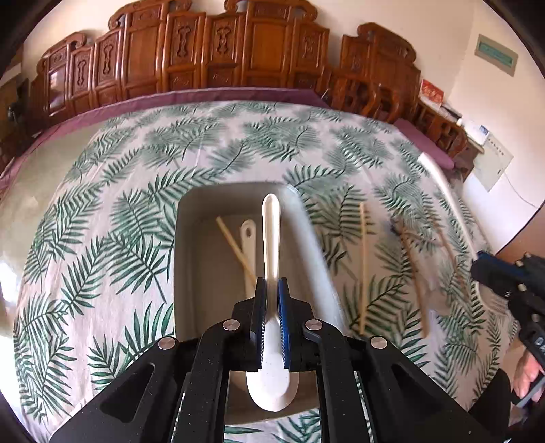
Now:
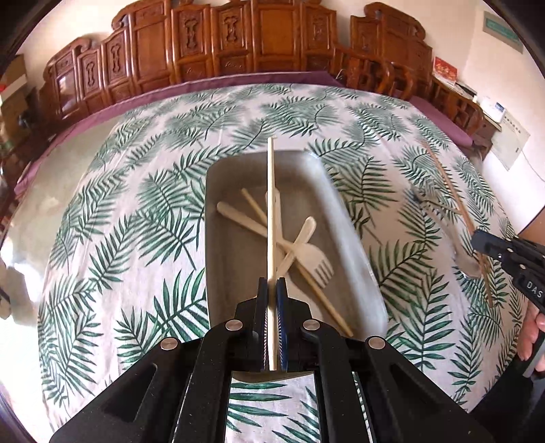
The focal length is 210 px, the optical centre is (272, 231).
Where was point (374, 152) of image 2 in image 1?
[354, 181]
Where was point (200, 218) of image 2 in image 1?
[171, 248]
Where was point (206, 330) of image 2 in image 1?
hidden
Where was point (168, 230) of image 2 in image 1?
[139, 258]
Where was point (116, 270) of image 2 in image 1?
[87, 294]
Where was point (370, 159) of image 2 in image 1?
[350, 189]
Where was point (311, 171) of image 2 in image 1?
[287, 204]
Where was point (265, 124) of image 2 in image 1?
[244, 146]
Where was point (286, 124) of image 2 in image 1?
[266, 147]
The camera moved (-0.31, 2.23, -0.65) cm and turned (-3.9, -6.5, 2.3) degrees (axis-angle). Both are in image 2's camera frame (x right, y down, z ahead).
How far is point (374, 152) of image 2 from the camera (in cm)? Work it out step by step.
In image 1: (354, 181)
Lens distortion: too large to triangulate
Depth ≈ 32.0 cm
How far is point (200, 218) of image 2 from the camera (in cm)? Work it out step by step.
In image 1: (171, 248)
Lens distortion: too large to triangulate
Depth ≈ 23.3 cm
